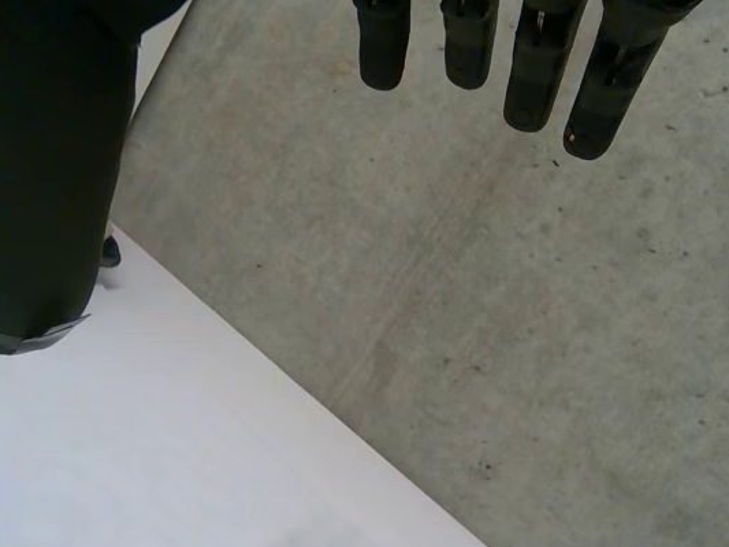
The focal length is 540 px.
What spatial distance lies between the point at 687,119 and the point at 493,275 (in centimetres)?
27.0

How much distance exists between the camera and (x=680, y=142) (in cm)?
59.0

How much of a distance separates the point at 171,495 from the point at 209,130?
60.6 centimetres

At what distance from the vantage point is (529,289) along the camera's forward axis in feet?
2.110

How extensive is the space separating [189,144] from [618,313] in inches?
26.87

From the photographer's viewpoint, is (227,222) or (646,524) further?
(227,222)

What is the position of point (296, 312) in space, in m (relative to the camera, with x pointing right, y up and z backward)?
(-0.098, -0.056, -0.771)

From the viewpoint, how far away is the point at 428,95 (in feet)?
2.342

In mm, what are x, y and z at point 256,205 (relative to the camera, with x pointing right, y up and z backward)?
(-162, 102, -812)

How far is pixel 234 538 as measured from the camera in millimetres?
416

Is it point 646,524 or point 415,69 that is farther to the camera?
point 415,69

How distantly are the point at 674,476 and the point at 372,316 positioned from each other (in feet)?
1.275

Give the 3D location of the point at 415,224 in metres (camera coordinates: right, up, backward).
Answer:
(0.066, 0.064, -0.708)

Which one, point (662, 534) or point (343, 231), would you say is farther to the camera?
point (343, 231)

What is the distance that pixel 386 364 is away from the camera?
70.9 centimetres

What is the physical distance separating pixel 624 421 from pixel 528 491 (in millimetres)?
136

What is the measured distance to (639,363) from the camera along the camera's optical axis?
23.20 inches

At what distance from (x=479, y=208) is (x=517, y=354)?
18.5 cm

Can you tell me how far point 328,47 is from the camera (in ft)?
2.566

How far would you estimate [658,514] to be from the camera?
571 millimetres

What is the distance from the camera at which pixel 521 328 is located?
643 mm
